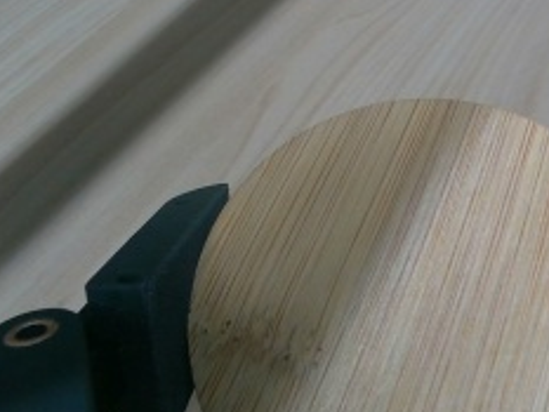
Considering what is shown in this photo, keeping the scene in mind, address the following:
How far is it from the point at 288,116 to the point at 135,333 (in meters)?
0.19

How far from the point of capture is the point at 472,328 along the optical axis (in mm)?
66

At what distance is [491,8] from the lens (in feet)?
0.83

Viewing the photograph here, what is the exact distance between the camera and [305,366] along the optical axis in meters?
0.07

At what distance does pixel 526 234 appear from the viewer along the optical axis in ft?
0.22

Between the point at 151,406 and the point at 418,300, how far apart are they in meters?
0.04

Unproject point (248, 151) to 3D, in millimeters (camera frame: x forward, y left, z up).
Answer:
(244, 11, 26)

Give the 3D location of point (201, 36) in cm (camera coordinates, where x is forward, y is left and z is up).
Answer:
(29.6, 4.0, 9.7)

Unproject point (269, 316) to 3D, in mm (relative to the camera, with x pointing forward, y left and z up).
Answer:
(74, 0, -15)

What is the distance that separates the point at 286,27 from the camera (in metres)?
0.28

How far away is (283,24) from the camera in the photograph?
0.28 m

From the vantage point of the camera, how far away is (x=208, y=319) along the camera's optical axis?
76 millimetres

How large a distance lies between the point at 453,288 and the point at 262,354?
28 mm

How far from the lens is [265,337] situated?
0.240 ft

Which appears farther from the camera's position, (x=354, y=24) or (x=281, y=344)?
(x=354, y=24)

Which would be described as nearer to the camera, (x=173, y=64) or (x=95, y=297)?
(x=95, y=297)

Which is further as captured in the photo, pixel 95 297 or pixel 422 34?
pixel 422 34

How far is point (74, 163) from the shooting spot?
0.27 meters

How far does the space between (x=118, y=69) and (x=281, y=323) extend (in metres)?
0.26

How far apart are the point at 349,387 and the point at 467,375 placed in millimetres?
16

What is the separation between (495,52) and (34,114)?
243 millimetres
